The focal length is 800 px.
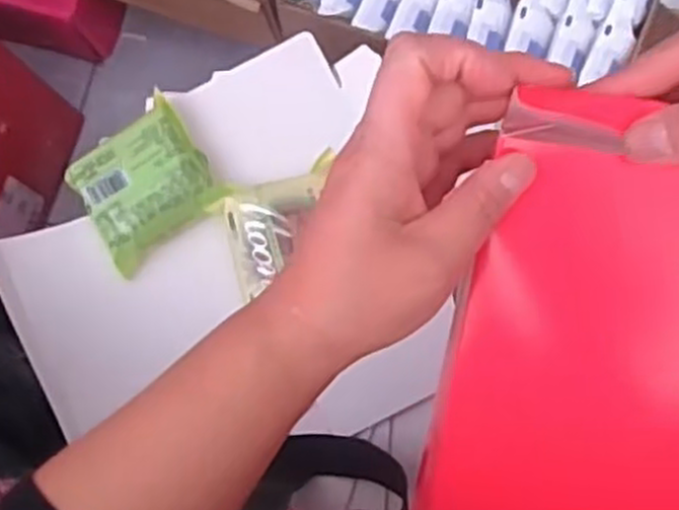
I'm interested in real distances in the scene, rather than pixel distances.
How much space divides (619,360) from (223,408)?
10.45 inches

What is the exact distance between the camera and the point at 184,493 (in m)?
0.280

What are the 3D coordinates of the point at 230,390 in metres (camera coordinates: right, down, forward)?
(-0.039, 0.048, 0.284)

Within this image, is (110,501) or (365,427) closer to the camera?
(110,501)

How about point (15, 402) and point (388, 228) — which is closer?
point (388, 228)

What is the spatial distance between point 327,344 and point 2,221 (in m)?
0.607

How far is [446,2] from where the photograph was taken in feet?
2.277

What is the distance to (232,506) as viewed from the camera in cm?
29.9

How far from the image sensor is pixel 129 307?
0.612 metres

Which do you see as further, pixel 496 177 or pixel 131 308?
pixel 131 308

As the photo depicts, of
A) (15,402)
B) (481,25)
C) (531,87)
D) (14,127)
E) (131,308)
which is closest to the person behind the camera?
(531,87)

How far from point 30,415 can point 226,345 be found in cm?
28.2

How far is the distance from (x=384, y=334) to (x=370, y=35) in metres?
0.461

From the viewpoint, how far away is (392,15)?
2.286ft

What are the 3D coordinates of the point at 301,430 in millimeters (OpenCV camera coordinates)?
(-28, 132, 598)

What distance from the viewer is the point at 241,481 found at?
0.976ft

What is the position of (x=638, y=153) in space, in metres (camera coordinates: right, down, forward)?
(0.109, -0.037, 0.289)

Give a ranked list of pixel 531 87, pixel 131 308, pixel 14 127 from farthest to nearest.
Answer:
pixel 14 127
pixel 131 308
pixel 531 87

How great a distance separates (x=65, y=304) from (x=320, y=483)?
0.756ft

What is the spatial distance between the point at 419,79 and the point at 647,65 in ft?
0.285

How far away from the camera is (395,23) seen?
2.277ft

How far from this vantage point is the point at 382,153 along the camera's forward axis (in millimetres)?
275

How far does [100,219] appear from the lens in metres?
0.610
